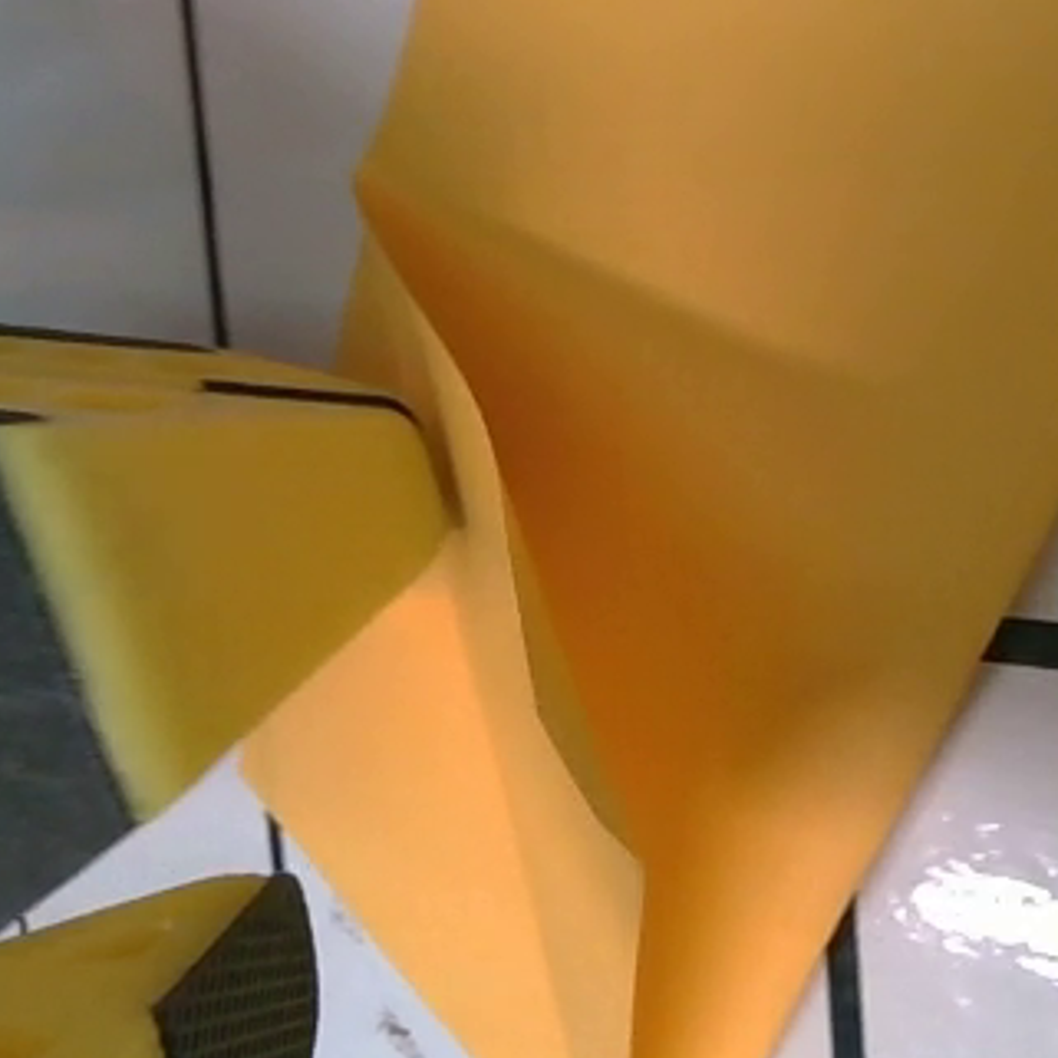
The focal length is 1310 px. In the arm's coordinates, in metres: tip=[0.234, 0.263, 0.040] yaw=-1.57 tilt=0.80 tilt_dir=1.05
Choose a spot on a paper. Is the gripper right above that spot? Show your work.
Paper: pixel (871, 4)
Going straight down, the gripper lands at: (930, 814)
Offset right in the image ≈ -0.004 m
Offset up in the image ≈ 0.070 m
Image right, in the arm's axes = (cos(yaw), sin(yaw)) = (cos(-1.57), sin(-1.57)) = (0.001, -1.000)
Image up, in the arm's axes = (-sin(yaw), cos(yaw)) = (1.000, 0.001)
Move = offset right × image right + offset up × image up = -0.004 × (0.001, -1.000) + 0.070 × (1.000, 0.001) = (0.070, 0.004) m
Goal = tip + move = (0.234, 0.263) + (0.070, 0.004) = (0.304, 0.267) m
Length of the move = √(0.070² + 0.004²) = 0.070 m
Lined up (within 0.02 m)? 0.070 ≥ 0.02, so no
